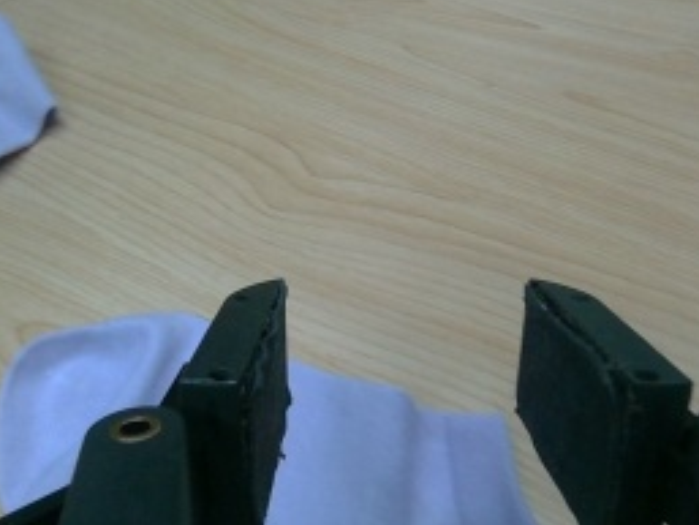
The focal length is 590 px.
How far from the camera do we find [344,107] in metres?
0.28

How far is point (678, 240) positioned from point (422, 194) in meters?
0.10

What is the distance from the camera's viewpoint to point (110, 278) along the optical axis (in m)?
0.22

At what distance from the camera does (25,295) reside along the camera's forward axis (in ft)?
0.72

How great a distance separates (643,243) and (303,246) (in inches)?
4.91

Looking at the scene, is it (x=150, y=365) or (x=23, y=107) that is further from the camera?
(x=23, y=107)

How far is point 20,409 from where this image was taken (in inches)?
7.15

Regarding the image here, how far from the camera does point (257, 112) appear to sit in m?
0.29

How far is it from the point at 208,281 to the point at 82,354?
4.9 centimetres

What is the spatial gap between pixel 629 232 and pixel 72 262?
211mm

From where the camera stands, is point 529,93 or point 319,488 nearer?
point 319,488

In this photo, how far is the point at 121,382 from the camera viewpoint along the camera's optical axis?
185 millimetres

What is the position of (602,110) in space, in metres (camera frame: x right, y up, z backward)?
(0.115, 0.069, -0.269)

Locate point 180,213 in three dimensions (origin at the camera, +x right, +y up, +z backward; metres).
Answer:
(-0.069, 0.020, -0.243)

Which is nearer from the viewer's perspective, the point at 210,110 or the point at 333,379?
the point at 333,379

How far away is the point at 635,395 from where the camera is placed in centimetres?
6.9

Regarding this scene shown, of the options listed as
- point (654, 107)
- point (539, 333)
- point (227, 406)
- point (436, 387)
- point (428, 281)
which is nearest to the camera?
point (227, 406)

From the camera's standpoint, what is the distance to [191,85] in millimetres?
308

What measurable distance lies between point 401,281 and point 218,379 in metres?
0.14

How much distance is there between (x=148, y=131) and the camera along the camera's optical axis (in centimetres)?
28.4

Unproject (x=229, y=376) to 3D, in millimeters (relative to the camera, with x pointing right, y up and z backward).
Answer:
(-15, -14, -72)

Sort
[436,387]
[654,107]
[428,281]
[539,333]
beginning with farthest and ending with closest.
1. [654,107]
2. [428,281]
3. [436,387]
4. [539,333]

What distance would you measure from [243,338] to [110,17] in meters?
0.35
